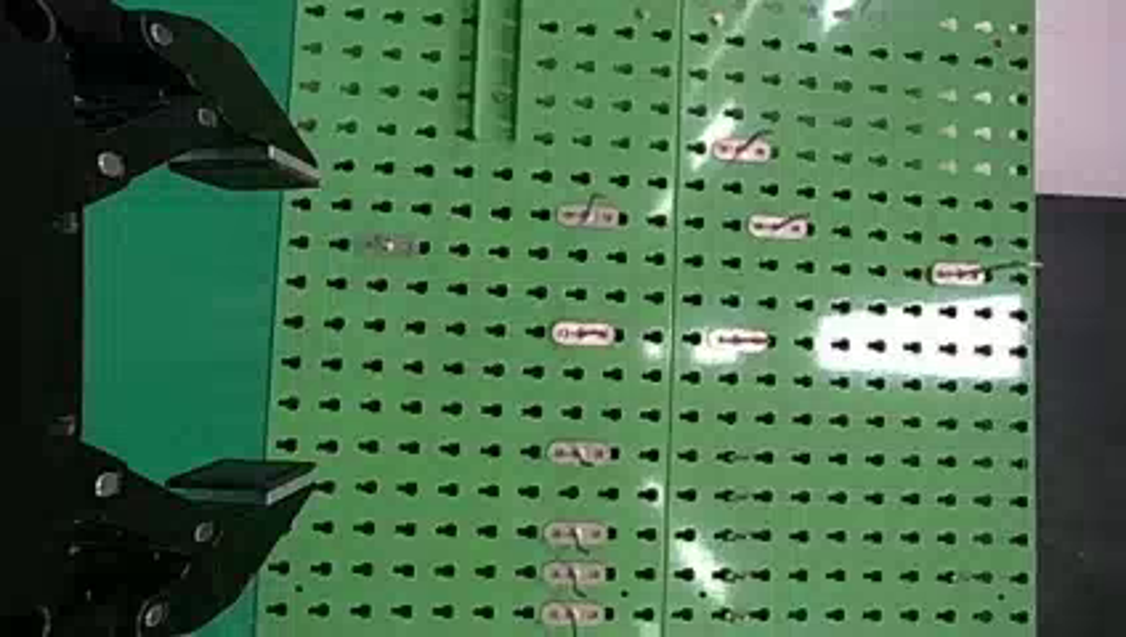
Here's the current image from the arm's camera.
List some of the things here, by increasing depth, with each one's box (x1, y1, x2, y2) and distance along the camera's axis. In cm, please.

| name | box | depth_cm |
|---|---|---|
| beige metal hook plate | [542, 563, 608, 589] | 74.3 |
| beige metal hook plate | [544, 523, 608, 547] | 74.6 |
| beige metal hook plate | [547, 441, 613, 467] | 74.9 |
| beige metal hook plate | [552, 321, 616, 348] | 75.2 |
| beige metal hook plate | [558, 202, 621, 228] | 76.0 |
| green metal pegboard | [260, 0, 1033, 634] | 76.4 |
| beige metal hook plate | [706, 329, 770, 353] | 76.7 |
| beige metal hook plate | [749, 215, 810, 242] | 77.5 |
| beige metal hook plate | [712, 138, 773, 165] | 77.6 |
| beige metal hook plate | [929, 263, 988, 287] | 78.5 |

